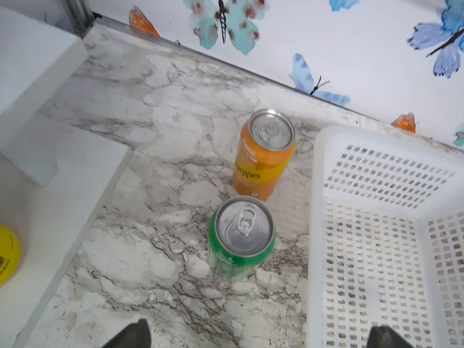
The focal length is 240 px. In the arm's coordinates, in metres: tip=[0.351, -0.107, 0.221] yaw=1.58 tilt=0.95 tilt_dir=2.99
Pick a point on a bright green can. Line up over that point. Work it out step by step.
Bright green can: pixel (241, 230)
Going straight down, the gripper lands at: (218, 332)
Error right in the image ≈ 0.006 m
Error up in the image ≈ 0.076 m
Image right, in the arm's axes = (cos(yaw), sin(yaw)) = (cos(1.58), sin(1.58)) = (-0.009, 1.000)
Image up, in the arm's axes = (-sin(yaw), cos(yaw)) = (-1.000, -0.009)
Move = error right × image right + error up × image up = 0.006 × (-0.009, 1.000) + 0.076 × (-1.000, -0.009) = (-0.076, 0.005) m
Target = tip + move = (0.351, -0.107) + (-0.076, 0.005) = (0.275, -0.102) m
Distance to move = √((-0.076)² + 0.005²) = 0.076 m
Lined up before moving (within 0.02 m)? 0.076 ≥ 0.02, so no
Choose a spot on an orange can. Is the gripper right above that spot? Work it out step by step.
Orange can: pixel (267, 144)
Going straight down, the gripper lands at: (218, 332)
Error right in the image ≈ 0.031 m
Error up in the image ≈ 0.167 m
Image right, in the arm's axes = (cos(yaw), sin(yaw)) = (cos(1.58), sin(1.58)) = (-0.009, 1.000)
Image up, in the arm's axes = (-sin(yaw), cos(yaw)) = (-1.000, -0.009)
Move = error right × image right + error up × image up = 0.031 × (-0.009, 1.000) + 0.167 × (-1.000, -0.009) = (-0.167, 0.029) m
Target = tip + move = (0.351, -0.107) + (-0.167, 0.029) = (0.184, -0.078) m
Distance to move = √((-0.167)² + 0.029²) = 0.169 m
Lined up (within 0.02 m)? 0.169 ≥ 0.02, so no
